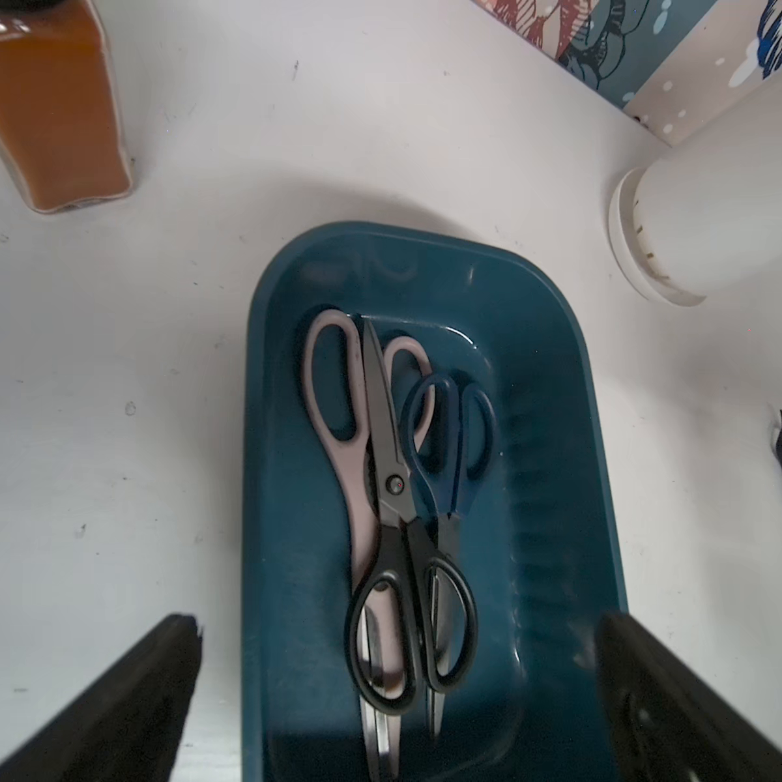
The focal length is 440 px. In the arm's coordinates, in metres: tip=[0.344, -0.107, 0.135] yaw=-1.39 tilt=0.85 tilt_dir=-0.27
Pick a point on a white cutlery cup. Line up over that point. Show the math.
White cutlery cup: pixel (764, 191)
Going straight down, the gripper lands at: (282, 569)
Error right in the picture ≈ 0.253 m
Error up in the picture ≈ 0.197 m
Picture right, in the arm's axes = (cos(yaw), sin(yaw)) = (cos(-1.39), sin(-1.39)) = (0.180, -0.984)
Picture up, in the arm's axes = (-sin(yaw), cos(yaw)) = (0.984, 0.180)
Move = error right × picture right + error up × picture up = 0.253 × (0.180, -0.984) + 0.197 × (0.984, 0.180) = (0.239, -0.213) m
Goal = tip + move = (0.344, -0.107) + (0.239, -0.213) = (0.583, -0.320) m
Length of the move = √(0.239² + (-0.213)²) = 0.320 m
Lined up before moving (within 0.02 m)? 0.320 ≥ 0.02, so no
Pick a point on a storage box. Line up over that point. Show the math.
Storage box: pixel (546, 406)
Going straight down, the gripper lands at: (282, 569)
Error right in the picture ≈ 0.127 m
Error up in the picture ≈ 0.074 m
Picture right, in the arm's axes = (cos(yaw), sin(yaw)) = (cos(-1.39), sin(-1.39)) = (0.180, -0.984)
Picture up, in the arm's axes = (-sin(yaw), cos(yaw)) = (0.984, 0.180)
Move = error right × picture right + error up × picture up = 0.127 × (0.180, -0.984) + 0.074 × (0.984, 0.180) = (0.096, -0.112) m
Goal = tip + move = (0.344, -0.107) + (0.096, -0.112) = (0.440, -0.219) m
Length of the move = √(0.096² + (-0.112)²) = 0.148 m
Lined up before moving (within 0.02 m)? 0.148 ≥ 0.02, so no
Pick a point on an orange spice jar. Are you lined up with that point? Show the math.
Orange spice jar: pixel (46, 116)
Going straight down, the gripper lands at: (282, 569)
Error right in the picture ≈ -0.100 m
Error up in the picture ≈ 0.144 m
Picture right, in the arm's axes = (cos(yaw), sin(yaw)) = (cos(-1.39), sin(-1.39)) = (0.180, -0.984)
Picture up, in the arm's axes = (-sin(yaw), cos(yaw)) = (0.984, 0.180)
Move = error right × picture right + error up × picture up = -0.100 × (0.180, -0.984) + 0.144 × (0.984, 0.180) = (0.124, 0.124) m
Goal = tip + move = (0.344, -0.107) + (0.124, 0.124) = (0.468, 0.017) m
Length of the move = √(0.124² + 0.124²) = 0.175 m
Lined up (within 0.02 m)? 0.175 ≥ 0.02, so no
